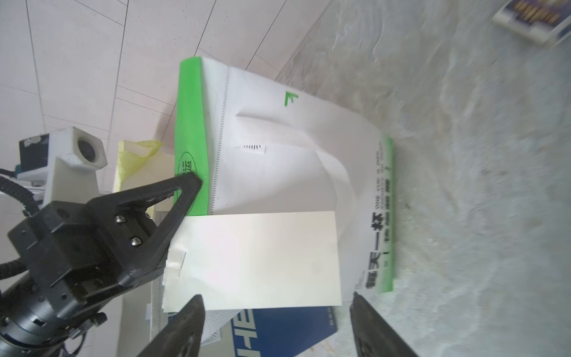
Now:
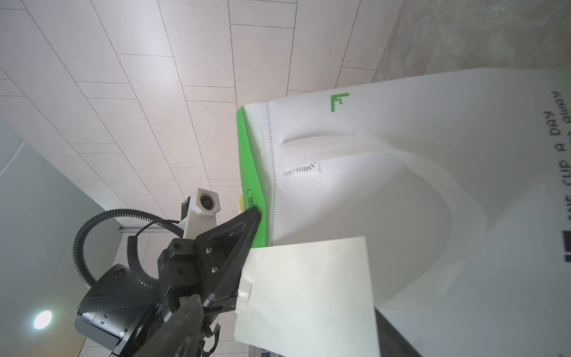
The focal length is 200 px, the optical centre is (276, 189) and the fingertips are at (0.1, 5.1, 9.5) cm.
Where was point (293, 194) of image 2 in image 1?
[236, 167]
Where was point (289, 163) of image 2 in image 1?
[245, 139]
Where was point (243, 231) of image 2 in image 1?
[177, 198]
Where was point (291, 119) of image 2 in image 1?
[250, 96]
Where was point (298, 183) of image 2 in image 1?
[243, 159]
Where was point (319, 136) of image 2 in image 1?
[275, 123]
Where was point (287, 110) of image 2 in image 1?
[248, 86]
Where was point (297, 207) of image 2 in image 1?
[239, 181]
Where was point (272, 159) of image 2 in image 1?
[221, 128]
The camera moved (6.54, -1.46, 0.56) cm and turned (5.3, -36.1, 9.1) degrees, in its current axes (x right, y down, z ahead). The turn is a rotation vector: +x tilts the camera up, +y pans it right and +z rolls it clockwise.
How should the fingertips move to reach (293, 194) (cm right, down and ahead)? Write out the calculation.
Same point in image 1: (236, 167)
Lens distortion: small
Corrected for the turn = (236, 167) rotated by (-5.3, 36.1, -9.1) degrees = (366, 181)
Disparity in x = 366 - 293 = 73 px
Pixels from centre = 366 - 276 = 90 px
Depth = (focal length × move right - pixels from centre × move ahead) / disparity = (200 × 6.54 - 90 × 0.56) / 73 = (1308 - 50.4) / 73 = 1257.6 / 73 = 17.2 cm
Right of the camera = (x - centre x) × depth / focal length = (293 - 276) × 17.2 / 200 = 1.5 cm
Down from the camera = (y - centre y) × depth / focal length = (194 - 189) × 17.2 / 200 = 0.4 cm
From the fingertips = (right, down, depth) - fingertips = (1.5, 0.4, 17.2) - (0.1, 5.1, 9.5) = (1.4, -4.7, 7.7) cm
Would the fingertips close on that exact spot? no
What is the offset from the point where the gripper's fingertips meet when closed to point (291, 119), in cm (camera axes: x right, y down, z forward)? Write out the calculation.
Same point in image 1: (250, 96)
Lens distortion: small
Corrected for the turn = (250, 96) rotated by (-5.3, 36.1, -9.1) degrees = (368, 105)
Disparity in x = 368 - 291 = 77 px
Pixels from centre = 368 - 276 = 92 px
Depth = (focal length × move right - pixels from centre × move ahead) / disparity = (200 × 6.54 - 92 × 0.56) / 77 = (1308 - 51.52) / 77 = 1256.48 / 77 = 16.3 cm
Right of the camera ≈ 1.2 cm
Down from the camera ≈ -5.3 cm
From the fingertips = (right, down, depth) - fingertips = (1.2, -5.3, 16.3) - (0.1, 5.1, 9.5) = (1.1, -10.4, 6.8) cm
Would the fingertips close on that exact spot? no
